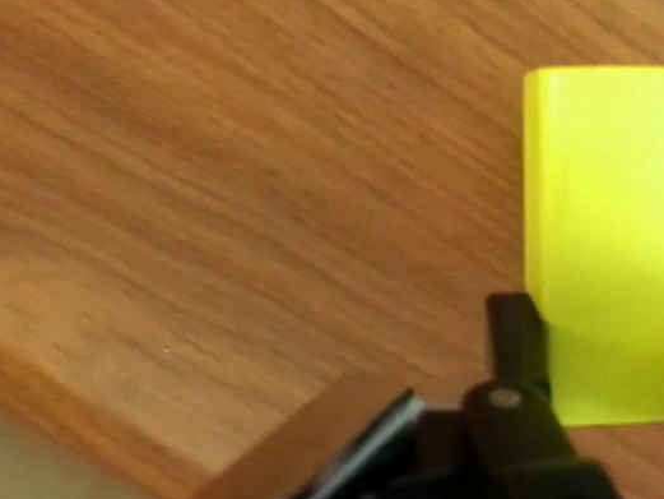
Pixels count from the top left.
nearer the camera, pixel column 339, row 488 or pixel column 216, row 213 - Pixel column 339, row 488.
depth at pixel column 70, row 63 - 0.252 m.
line length pixel column 216, row 213 to pixel column 394, row 83 - 0.060 m.
pixel column 78, row 209 z-depth - 0.264 m.
depth to pixel column 77, row 217 - 0.265 m.
pixel column 293, row 194 depth (from camera) - 0.251 m.
pixel column 394, row 83 depth (from camera) - 0.238 m.
